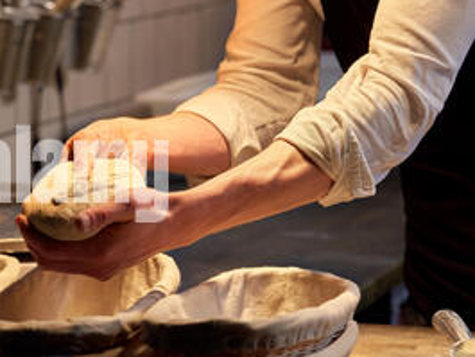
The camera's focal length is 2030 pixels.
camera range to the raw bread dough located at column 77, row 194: 195 cm
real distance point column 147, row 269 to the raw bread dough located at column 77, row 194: 17 cm
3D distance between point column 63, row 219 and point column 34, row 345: 12 cm
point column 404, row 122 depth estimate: 201 cm
